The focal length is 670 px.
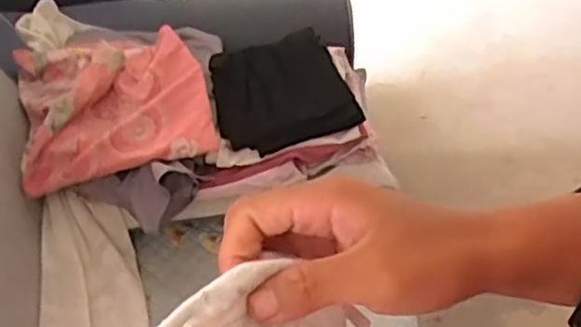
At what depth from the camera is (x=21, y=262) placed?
1.02m

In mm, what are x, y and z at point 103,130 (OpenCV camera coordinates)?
(-292, -51, 1057)

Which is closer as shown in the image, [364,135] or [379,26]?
[364,135]

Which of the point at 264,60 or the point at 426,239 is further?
the point at 264,60

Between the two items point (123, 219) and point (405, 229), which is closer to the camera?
point (405, 229)

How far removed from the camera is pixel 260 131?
1.08 meters

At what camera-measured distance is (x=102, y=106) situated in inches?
42.69

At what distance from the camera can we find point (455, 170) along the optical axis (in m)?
1.72

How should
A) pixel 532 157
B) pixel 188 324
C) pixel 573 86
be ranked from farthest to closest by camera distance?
pixel 573 86 > pixel 532 157 > pixel 188 324

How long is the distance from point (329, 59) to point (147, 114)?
34.3 cm

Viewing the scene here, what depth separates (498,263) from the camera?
288 millimetres

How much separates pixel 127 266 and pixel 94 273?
0.180 ft

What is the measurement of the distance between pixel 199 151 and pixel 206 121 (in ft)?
0.17

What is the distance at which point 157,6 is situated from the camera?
1.32 meters

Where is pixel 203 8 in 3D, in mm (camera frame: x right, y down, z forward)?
(-170, -303, 1324)

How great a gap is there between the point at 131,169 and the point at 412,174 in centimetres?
89.3

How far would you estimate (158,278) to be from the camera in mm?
1122

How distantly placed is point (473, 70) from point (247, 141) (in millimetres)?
1146

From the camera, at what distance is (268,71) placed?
3.781 ft

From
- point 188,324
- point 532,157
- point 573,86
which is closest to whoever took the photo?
point 188,324

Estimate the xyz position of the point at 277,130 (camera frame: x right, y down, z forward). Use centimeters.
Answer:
(-2.0, -5.3, 109.0)

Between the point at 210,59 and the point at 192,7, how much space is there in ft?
0.70

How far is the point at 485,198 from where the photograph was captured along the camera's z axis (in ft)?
5.46
